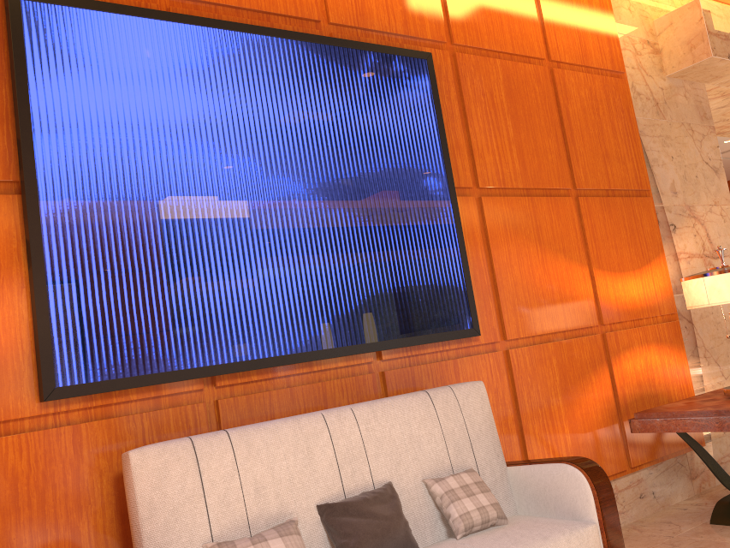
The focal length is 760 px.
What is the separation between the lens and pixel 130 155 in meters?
2.81

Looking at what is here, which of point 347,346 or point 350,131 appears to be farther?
point 350,131

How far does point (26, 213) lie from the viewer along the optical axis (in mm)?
2559

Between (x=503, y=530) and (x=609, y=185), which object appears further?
(x=609, y=185)

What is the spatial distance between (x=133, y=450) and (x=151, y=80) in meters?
1.39

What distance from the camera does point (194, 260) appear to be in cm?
288

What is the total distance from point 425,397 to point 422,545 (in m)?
0.57

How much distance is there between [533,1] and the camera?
4.51 meters

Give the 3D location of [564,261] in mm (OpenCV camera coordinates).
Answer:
(1113, -70, 4226)

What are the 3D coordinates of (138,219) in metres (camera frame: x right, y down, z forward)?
(-0.83, -0.20, 2.78)

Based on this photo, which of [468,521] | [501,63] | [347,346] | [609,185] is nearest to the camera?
[468,521]

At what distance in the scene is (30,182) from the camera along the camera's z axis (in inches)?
101

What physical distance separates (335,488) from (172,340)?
0.80 meters

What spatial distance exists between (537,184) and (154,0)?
2.25 metres

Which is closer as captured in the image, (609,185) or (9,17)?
(9,17)

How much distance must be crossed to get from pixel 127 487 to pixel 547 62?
11.1ft

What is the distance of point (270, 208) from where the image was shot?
3.12 m

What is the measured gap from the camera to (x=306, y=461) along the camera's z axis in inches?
108

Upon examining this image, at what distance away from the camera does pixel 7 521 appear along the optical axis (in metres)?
2.42

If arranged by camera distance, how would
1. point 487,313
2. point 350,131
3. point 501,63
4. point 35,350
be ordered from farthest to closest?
point 501,63 > point 487,313 > point 350,131 > point 35,350

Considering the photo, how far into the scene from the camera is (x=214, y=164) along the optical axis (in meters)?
3.00

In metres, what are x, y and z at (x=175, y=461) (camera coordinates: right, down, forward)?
(-0.62, 0.61, 2.50)

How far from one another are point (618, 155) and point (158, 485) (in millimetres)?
3494
